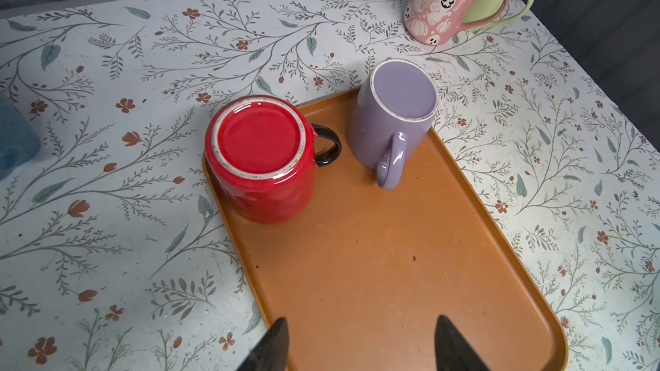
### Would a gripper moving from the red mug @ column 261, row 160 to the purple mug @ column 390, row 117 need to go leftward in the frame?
No

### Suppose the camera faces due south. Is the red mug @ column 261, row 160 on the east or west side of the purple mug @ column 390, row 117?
East

